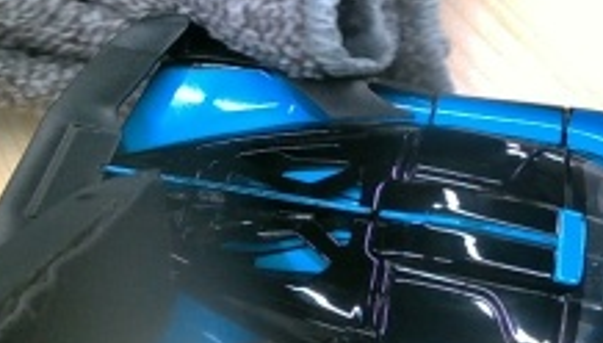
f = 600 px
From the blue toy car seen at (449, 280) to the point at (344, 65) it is 0.04 metres.
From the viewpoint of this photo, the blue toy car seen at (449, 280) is 0.09 metres away.
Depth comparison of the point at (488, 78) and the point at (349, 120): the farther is the point at (488, 78).
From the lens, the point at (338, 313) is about 0.09 metres away.
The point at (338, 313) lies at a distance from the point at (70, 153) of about 0.06 metres.
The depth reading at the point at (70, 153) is 0.11 metres.
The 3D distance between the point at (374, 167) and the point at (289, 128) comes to 0.02 metres.
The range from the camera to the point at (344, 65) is 0.11 metres.
